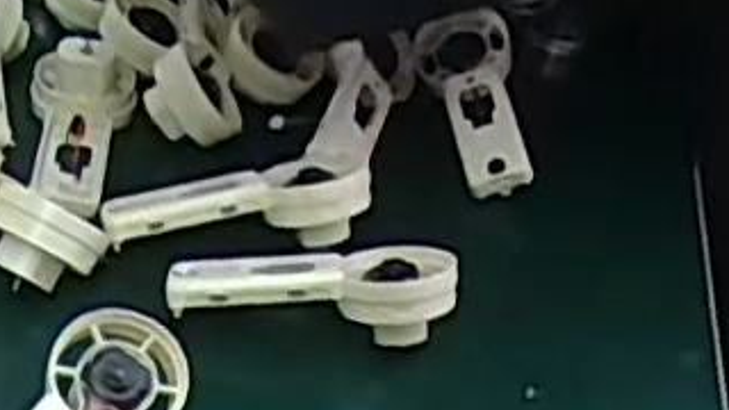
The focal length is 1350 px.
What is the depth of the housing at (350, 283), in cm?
44.6
